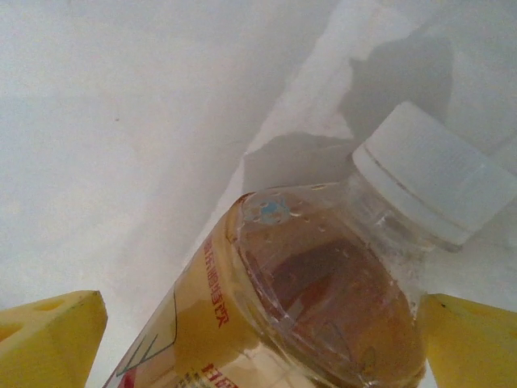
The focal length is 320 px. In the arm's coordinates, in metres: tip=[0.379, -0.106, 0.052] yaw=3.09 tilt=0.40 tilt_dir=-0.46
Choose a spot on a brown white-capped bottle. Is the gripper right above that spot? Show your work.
Brown white-capped bottle: pixel (307, 307)
Going straight down, the gripper lands at: (261, 307)
Gap right in the image ≈ 0.016 m
Gap up in the image ≈ 0.015 m
Image right, in the arm's axes = (cos(yaw), sin(yaw)) = (cos(3.09), sin(3.09)) = (-0.999, 0.052)
Image up, in the arm's axes = (-sin(yaw), cos(yaw)) = (-0.052, -0.999)
Move = gap right × image right + gap up × image up = 0.016 × (-0.999, 0.052) + 0.015 × (-0.052, -0.999) = (-0.017, -0.014) m
New position = tip + move = (0.379, -0.106) + (-0.017, -0.014) = (0.362, -0.120) m
Distance to move = √((-0.017)² + (-0.014)²) = 0.022 m
Lined up (within 0.02 m)? 0.022 ≥ 0.02, so no
